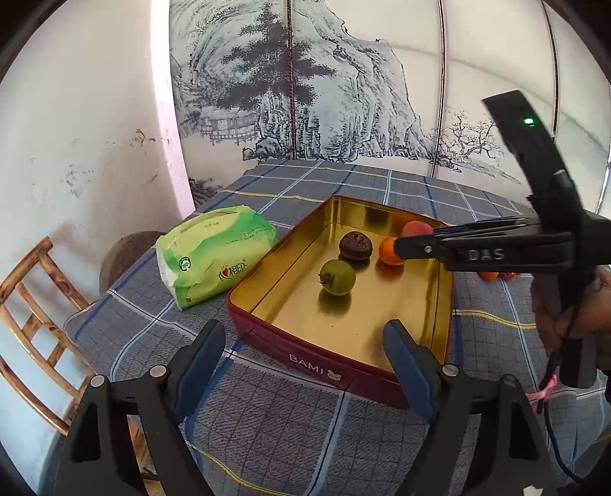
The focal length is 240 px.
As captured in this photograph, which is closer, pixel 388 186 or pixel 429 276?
pixel 429 276

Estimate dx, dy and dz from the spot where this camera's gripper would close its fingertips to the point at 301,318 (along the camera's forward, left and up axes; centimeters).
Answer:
(9.4, 0.3, -2.3)

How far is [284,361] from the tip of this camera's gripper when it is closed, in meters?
0.072

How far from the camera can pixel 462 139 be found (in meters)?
0.583

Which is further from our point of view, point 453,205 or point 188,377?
point 453,205

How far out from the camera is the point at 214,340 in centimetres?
9.6

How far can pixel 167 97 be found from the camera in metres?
0.662

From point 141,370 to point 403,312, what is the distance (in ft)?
0.876

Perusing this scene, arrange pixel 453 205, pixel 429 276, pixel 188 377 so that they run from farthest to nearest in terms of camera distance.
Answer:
1. pixel 453 205
2. pixel 429 276
3. pixel 188 377

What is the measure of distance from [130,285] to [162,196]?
0.786 m

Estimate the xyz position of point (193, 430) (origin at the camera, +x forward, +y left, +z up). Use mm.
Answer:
(129, 84, -131)

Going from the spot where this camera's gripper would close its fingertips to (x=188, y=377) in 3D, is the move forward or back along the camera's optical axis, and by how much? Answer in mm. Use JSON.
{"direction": "back", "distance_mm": 62}

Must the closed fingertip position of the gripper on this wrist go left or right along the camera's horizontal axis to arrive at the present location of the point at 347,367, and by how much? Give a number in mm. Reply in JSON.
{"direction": "right", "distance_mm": 29}

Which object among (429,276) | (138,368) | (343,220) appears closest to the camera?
(138,368)

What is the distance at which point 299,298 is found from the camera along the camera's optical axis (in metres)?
0.245

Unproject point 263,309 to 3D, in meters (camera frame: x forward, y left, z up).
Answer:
(0.232, 0.041, -0.051)

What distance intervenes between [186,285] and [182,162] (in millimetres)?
876

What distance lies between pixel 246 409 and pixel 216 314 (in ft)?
0.342

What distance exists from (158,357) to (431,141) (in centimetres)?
87.4

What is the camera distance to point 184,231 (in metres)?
0.238

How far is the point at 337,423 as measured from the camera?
0.142 meters

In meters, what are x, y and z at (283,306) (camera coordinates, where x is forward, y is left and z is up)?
(0.236, 0.021, -0.048)

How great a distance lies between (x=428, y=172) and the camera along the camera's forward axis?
69.8 centimetres

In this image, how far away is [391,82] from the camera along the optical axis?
544 mm

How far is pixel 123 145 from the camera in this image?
60.4cm

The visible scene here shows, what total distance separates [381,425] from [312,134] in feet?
2.594

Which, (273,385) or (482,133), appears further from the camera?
(482,133)
